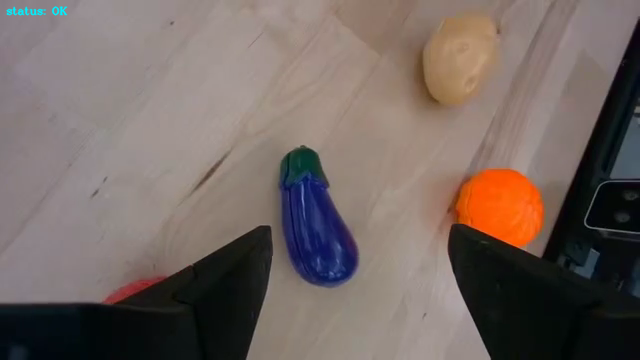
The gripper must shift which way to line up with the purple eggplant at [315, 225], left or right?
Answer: left
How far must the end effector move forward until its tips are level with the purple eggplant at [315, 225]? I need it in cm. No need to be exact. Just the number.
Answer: 4
